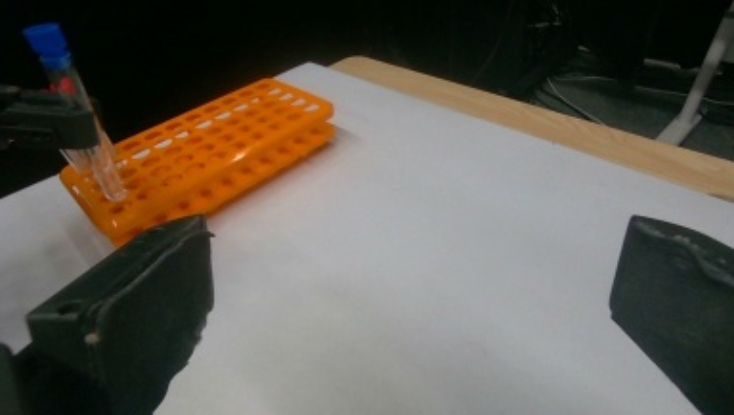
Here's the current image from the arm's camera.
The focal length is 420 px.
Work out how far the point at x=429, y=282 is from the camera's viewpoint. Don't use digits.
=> thirty centimetres
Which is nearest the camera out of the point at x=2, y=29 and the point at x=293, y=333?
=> the point at x=293, y=333
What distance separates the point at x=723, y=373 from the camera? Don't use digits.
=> seven centimetres
